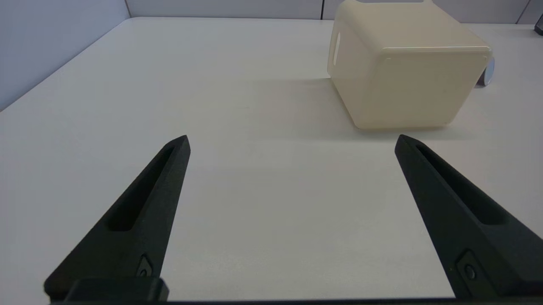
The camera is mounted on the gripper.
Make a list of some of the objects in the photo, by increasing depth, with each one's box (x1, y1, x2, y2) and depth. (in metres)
black plastic object: [44, 136, 190, 302]; 0.070 m
black plastic object: [395, 135, 543, 299]; 0.070 m
cream plastic box: [327, 0, 492, 129]; 0.238 m

